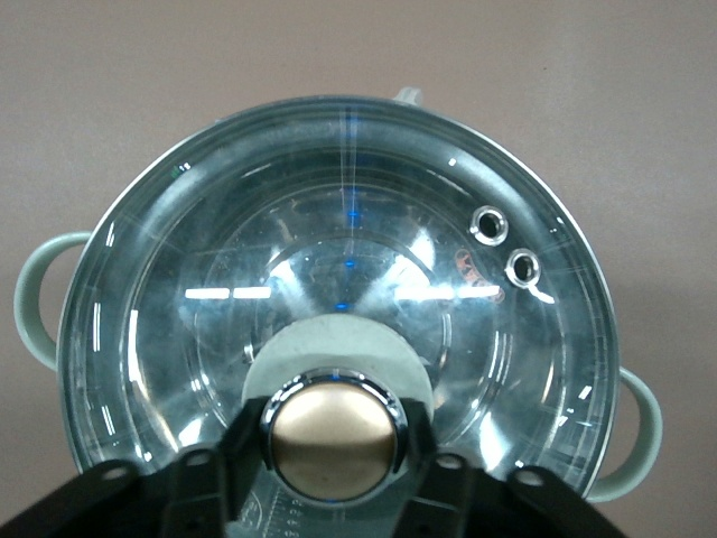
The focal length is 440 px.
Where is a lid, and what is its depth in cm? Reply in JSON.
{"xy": [372, 210], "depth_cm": 19.8}
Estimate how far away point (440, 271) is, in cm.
20.1
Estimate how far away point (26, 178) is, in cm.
31.1
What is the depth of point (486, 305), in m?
0.200
